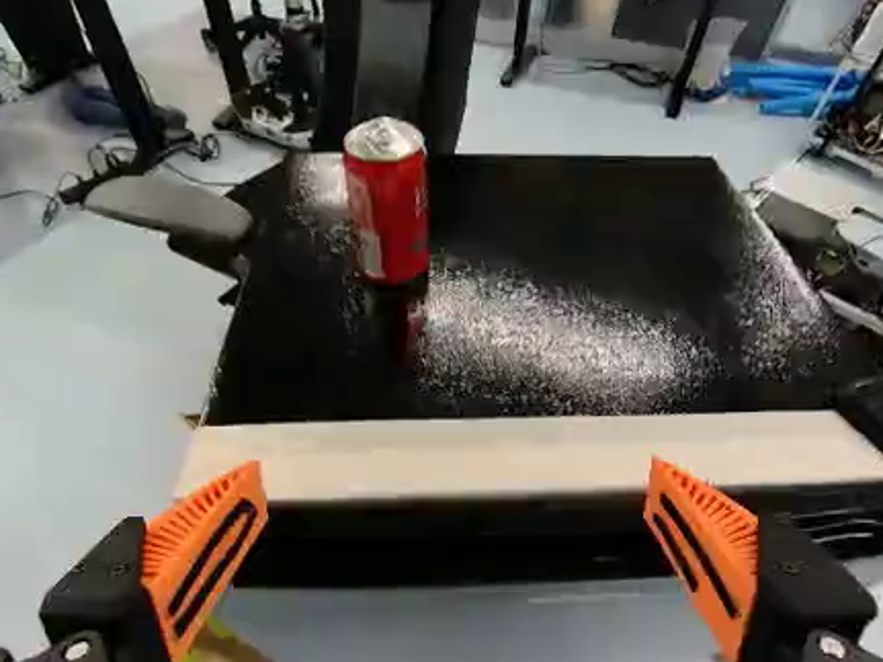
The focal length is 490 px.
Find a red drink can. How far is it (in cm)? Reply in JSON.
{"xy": [388, 203], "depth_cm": 33.1}
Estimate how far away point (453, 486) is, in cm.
28.2
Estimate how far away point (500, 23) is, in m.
2.986
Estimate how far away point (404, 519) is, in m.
0.281
